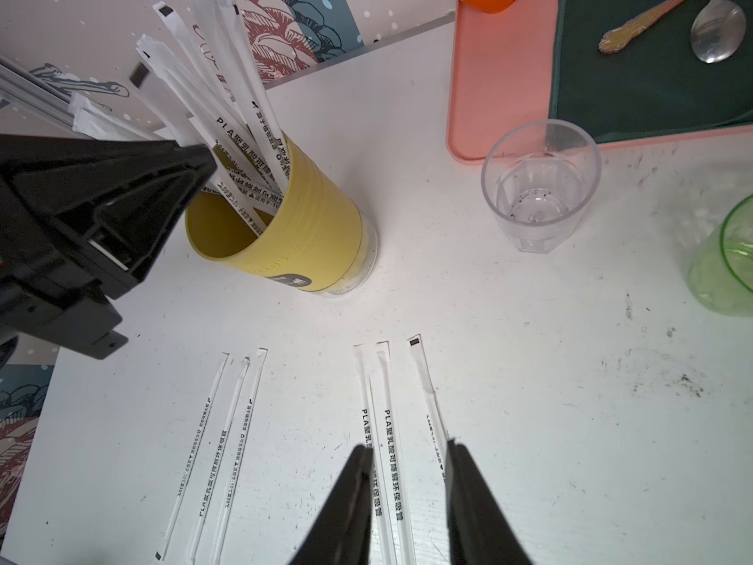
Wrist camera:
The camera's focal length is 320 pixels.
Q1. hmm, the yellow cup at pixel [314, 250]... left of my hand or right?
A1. Left

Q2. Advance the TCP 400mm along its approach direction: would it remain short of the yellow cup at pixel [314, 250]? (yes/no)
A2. No

